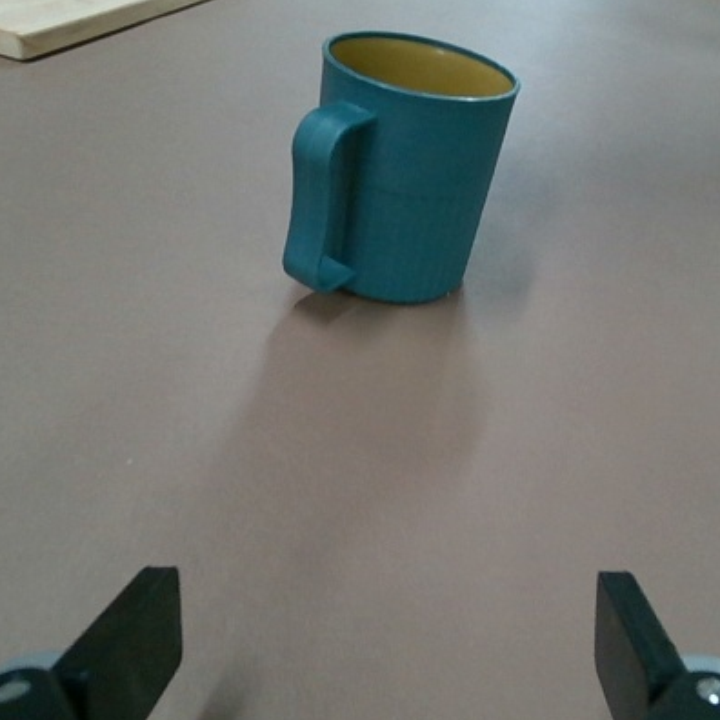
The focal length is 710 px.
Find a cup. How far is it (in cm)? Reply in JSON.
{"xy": [395, 155], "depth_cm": 27.2}
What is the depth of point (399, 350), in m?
0.290
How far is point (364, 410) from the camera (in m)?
0.256
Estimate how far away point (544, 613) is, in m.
0.202
